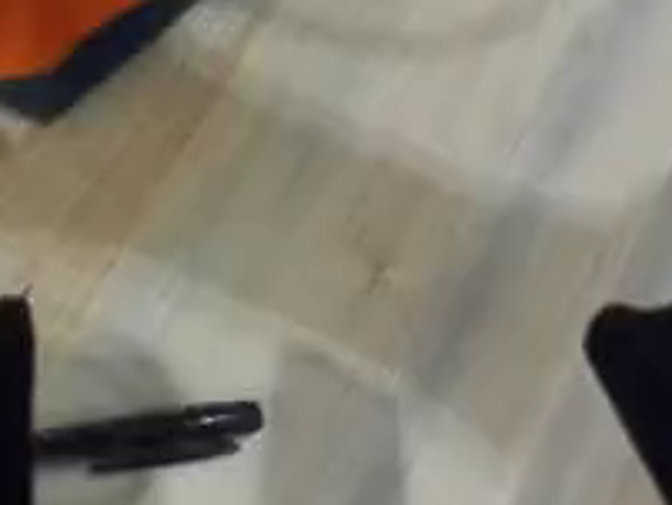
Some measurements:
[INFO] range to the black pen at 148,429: 14.4 inches
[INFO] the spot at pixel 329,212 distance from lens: 16.1 inches
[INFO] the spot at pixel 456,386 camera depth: 16.2 inches
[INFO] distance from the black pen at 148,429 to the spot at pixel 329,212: 3.8 inches
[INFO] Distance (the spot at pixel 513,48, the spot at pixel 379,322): 4.4 inches
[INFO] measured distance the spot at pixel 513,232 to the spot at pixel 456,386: 2.2 inches
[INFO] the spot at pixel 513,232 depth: 17.0 inches
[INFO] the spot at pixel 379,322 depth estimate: 16.0 inches
